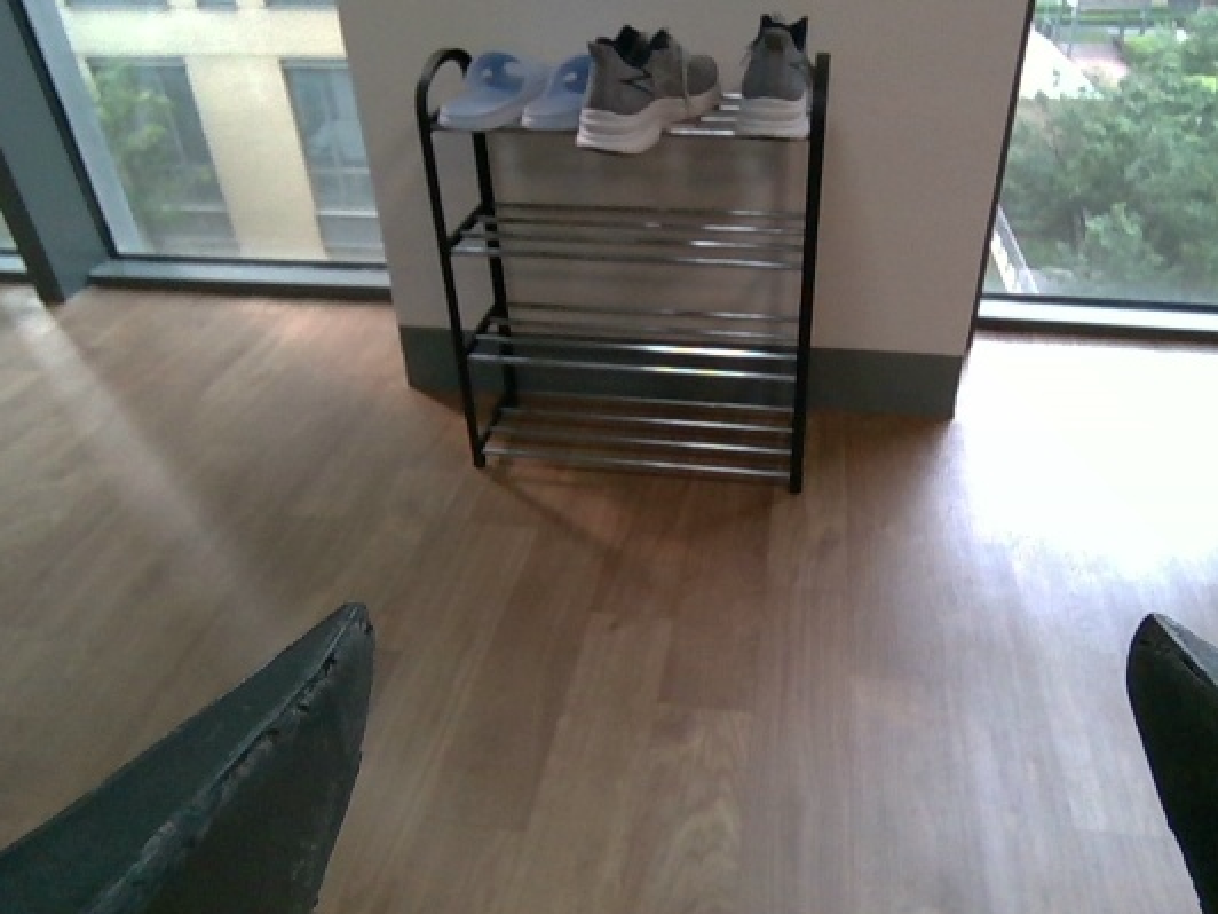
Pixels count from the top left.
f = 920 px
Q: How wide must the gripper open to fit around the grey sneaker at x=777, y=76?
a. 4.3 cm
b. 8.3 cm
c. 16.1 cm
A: b
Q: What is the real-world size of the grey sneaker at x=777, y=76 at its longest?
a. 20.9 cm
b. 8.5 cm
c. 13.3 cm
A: c
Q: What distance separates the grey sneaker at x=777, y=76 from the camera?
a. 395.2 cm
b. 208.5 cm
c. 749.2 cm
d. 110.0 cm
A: d
